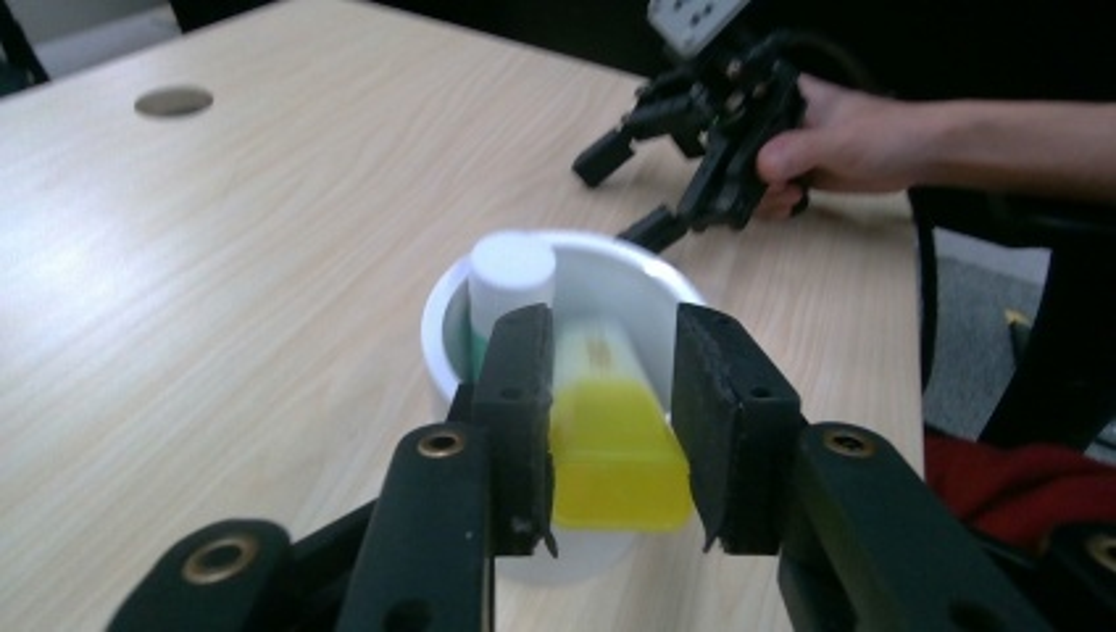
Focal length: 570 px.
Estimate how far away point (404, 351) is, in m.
0.272
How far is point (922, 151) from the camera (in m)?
0.310
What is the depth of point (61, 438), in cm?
22.4
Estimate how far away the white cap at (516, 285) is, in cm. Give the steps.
Actual span ~ 2.5 cm
Edges: (469, 285), (554, 285)
Span in the image = 554 - 469 = 85 px
Depth = focal length * actual span / span in the image = 570 * 2.5 / 85 = 16.8 cm
